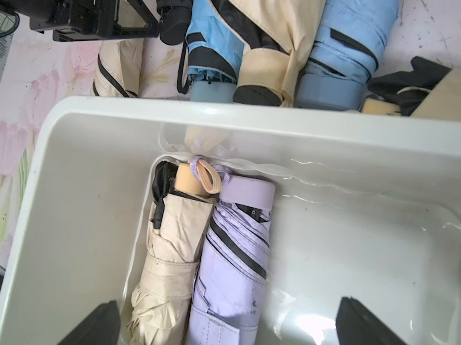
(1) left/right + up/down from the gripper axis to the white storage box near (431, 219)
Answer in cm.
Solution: 16 right and 3 down
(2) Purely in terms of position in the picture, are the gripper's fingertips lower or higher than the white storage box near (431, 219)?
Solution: lower
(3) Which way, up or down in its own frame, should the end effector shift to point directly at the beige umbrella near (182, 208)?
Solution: down
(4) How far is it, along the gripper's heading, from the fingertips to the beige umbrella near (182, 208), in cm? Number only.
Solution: 12
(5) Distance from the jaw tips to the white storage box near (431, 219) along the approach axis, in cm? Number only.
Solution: 10
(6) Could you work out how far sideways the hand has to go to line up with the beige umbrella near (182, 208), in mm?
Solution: 40 left
